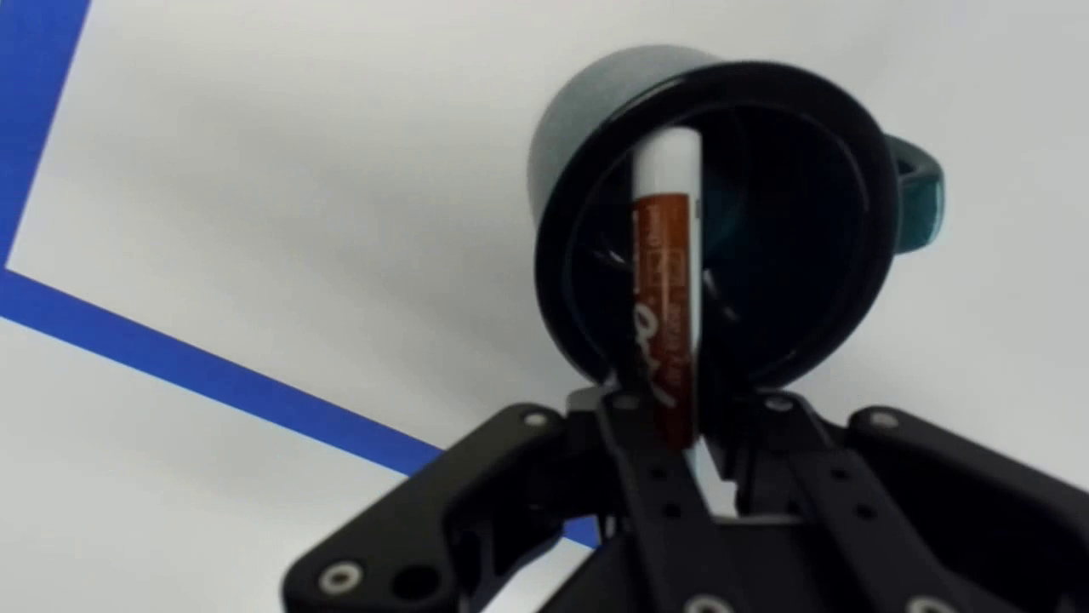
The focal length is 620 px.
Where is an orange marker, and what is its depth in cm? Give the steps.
Pixel: (667, 260)
Endpoints: (635, 288), (699, 288)
Size in the image = 699 - 635 = 64 px
True size: about 1.6 cm
Depth = focal length * true size / size in the image = 620 * 1.6 / 64 = 15.5 cm
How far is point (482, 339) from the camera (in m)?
0.282
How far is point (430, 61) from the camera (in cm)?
22.3
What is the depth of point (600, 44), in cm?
22.5
